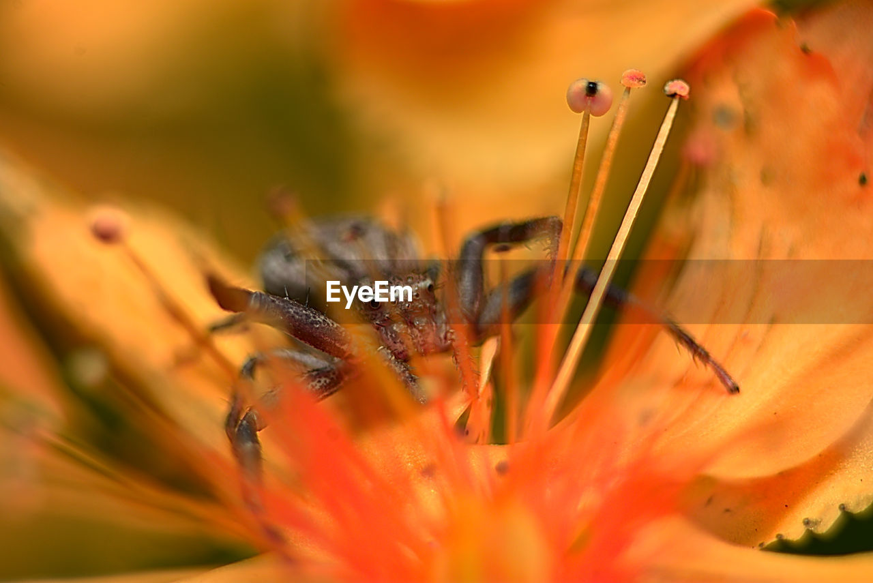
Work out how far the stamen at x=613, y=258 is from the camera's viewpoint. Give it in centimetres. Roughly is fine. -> 4cm
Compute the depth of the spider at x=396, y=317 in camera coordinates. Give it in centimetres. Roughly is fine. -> 4cm
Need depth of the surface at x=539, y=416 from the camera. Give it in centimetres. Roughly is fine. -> 3cm
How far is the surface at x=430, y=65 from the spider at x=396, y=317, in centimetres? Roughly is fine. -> 1cm
